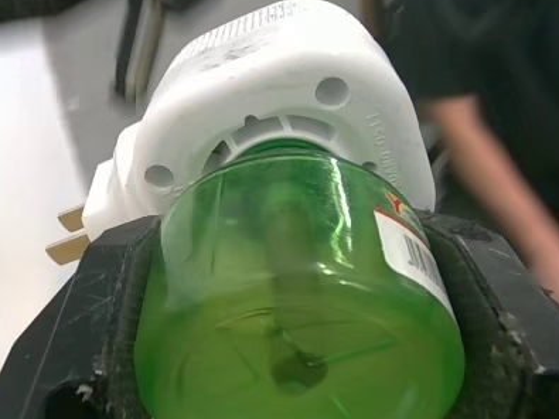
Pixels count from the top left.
Identify the one closer to the camera: the point at (x=149, y=378) or the point at (x=355, y=48). the point at (x=149, y=378)
Identify the one closer to the camera: the point at (x=484, y=320) or the point at (x=215, y=115). the point at (x=484, y=320)
For this image, determine the depth of the point at (x=133, y=228). In meters, please. approximately 0.086 m
